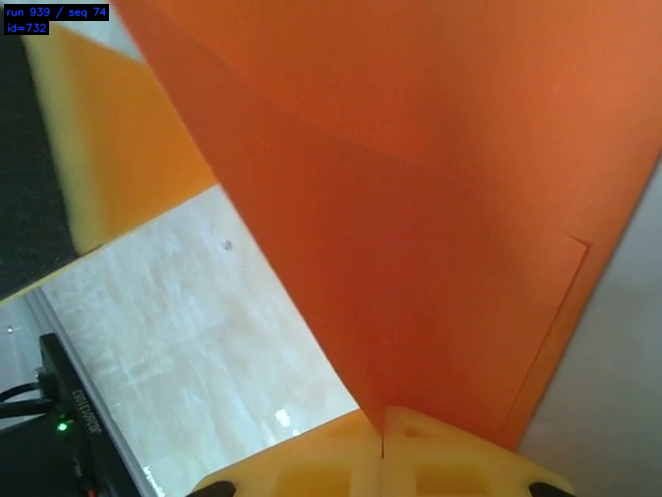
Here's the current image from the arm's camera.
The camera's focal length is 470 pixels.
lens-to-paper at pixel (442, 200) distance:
8.0 cm
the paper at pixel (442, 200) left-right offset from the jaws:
1.0 cm right
